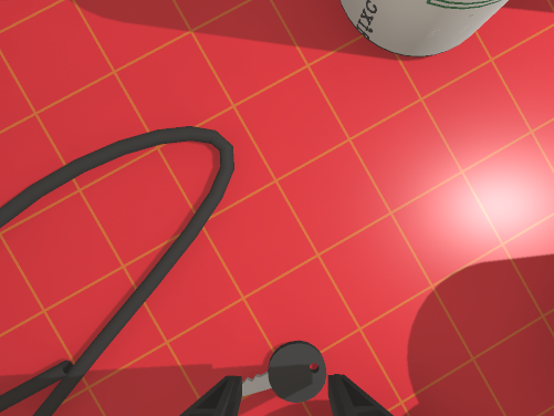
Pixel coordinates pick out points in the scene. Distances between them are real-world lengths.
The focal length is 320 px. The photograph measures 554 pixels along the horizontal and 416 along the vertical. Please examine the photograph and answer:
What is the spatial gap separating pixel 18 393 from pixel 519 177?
217 millimetres

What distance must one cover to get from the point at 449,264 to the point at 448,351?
36mm

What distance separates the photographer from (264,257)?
13.3 centimetres

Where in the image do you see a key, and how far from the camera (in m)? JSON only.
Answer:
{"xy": [291, 373], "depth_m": 0.129}

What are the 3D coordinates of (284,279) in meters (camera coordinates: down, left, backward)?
(0.029, -0.004, -0.133)

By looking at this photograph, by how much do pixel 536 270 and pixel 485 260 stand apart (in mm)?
23

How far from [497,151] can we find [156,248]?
0.148m

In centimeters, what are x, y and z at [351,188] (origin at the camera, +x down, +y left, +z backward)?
(-0.8, -3.1, -13.3)

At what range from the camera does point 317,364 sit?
12.9cm

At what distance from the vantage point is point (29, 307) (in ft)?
0.437

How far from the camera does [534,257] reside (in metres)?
0.132

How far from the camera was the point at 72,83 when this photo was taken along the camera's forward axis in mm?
135

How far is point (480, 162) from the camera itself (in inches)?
5.23

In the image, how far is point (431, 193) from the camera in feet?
0.436

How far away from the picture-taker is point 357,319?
0.433ft
